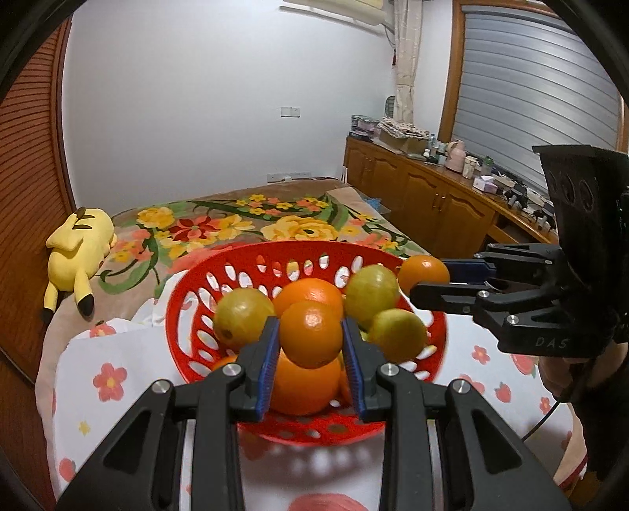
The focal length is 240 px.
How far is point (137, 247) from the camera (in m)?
0.791
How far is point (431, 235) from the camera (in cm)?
150.6
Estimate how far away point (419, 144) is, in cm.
154.3
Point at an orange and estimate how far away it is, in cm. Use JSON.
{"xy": [311, 333], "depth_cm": 10.6}
